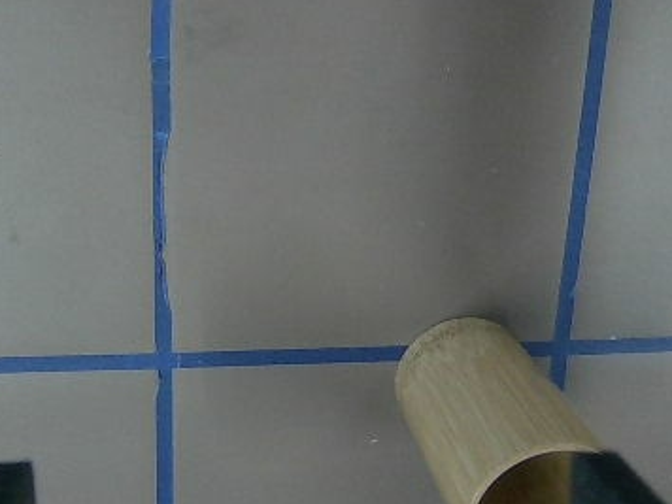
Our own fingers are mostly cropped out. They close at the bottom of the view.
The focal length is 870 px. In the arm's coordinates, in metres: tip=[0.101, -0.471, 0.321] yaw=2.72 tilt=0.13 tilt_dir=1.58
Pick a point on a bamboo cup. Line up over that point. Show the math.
Bamboo cup: pixel (499, 433)
Going straight down, the gripper lands at: (221, 138)
Offset right in the picture: about 0.126 m
Offset up in the picture: about -0.128 m
Picture right, in the arm's axes = (cos(yaw), sin(yaw)) = (cos(2.72), sin(2.72)) = (-0.912, 0.409)
Picture up, in the arm's axes = (-sin(yaw), cos(yaw)) = (-0.409, -0.912)
Move = offset right * picture right + offset up * picture up = 0.126 * (-0.912, 0.409) + (-0.128) * (-0.409, -0.912) = (-0.063, 0.168) m
Goal = tip + move = (0.101, -0.471) + (-0.063, 0.168) = (0.038, -0.303) m
Length of the move = sqrt((-0.063)^2 + 0.168^2) = 0.179 m
Lined up already (within 0.02 m)? 0.179 >= 0.02, so no
